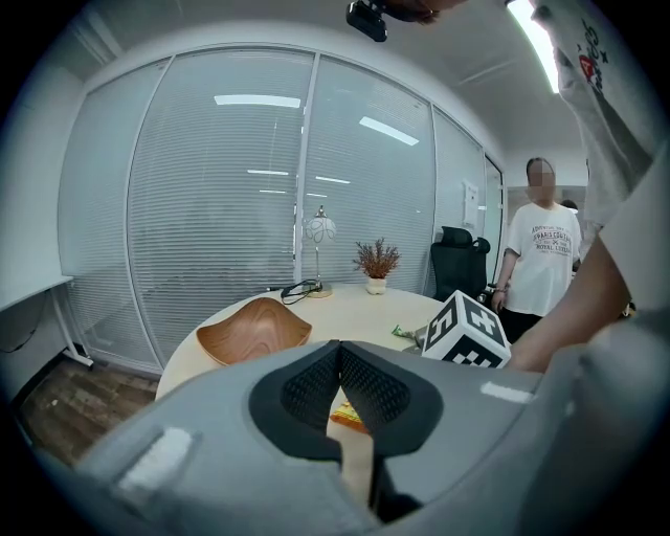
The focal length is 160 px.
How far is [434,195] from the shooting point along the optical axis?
116.3 cm

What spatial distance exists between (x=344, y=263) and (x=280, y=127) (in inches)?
35.59

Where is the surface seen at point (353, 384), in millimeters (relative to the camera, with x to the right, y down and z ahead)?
(11, 75, 86)

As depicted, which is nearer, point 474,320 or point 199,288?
point 474,320

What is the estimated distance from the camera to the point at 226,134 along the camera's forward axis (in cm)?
61.1

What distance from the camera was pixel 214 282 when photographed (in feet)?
2.43

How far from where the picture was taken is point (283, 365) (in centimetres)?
7.2

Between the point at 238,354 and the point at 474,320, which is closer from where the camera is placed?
the point at 474,320

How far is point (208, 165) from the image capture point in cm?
62.0

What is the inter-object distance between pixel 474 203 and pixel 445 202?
64.7 centimetres

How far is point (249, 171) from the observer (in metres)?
0.71

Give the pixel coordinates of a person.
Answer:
(538,257)

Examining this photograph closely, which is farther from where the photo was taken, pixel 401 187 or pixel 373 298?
pixel 401 187

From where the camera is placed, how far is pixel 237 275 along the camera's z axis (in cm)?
78.3

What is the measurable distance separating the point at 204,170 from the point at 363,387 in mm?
1065

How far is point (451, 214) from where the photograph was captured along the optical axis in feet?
4.19

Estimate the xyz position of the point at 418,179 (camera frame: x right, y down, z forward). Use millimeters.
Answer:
(642, -678, 1076)

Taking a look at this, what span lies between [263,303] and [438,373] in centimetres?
44.6
